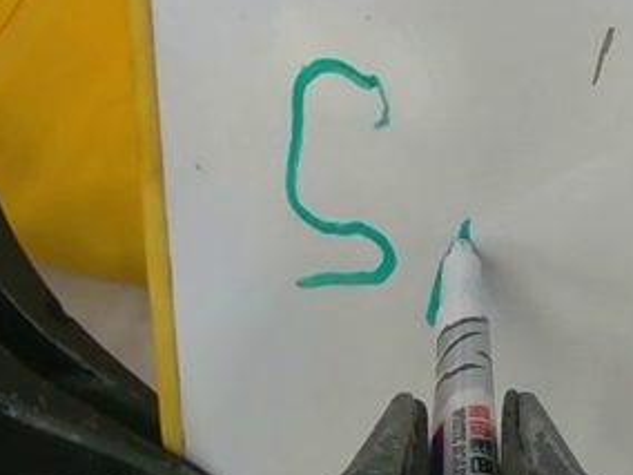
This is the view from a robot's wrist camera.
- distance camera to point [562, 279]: 19.9 cm
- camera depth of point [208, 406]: 25.8 cm
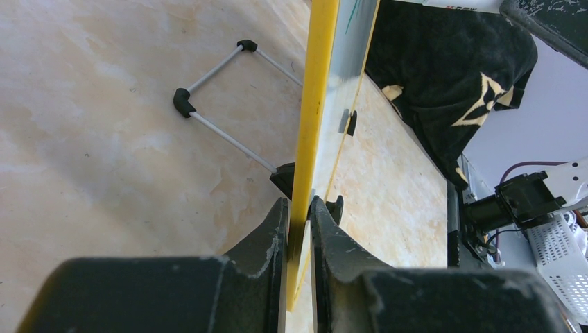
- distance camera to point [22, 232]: 14.0 cm
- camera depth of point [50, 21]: 19.9 cm
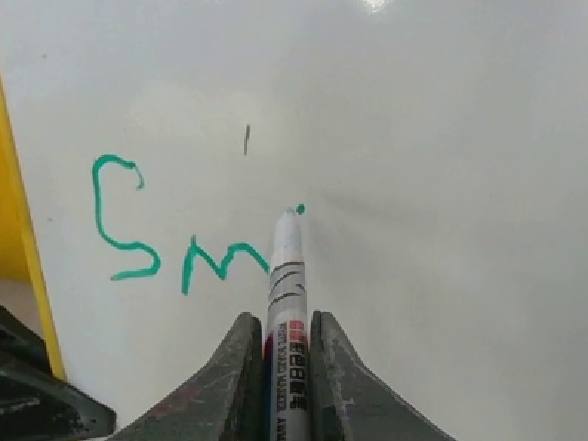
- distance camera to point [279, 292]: 15.7 cm
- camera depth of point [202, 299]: 25.7 cm
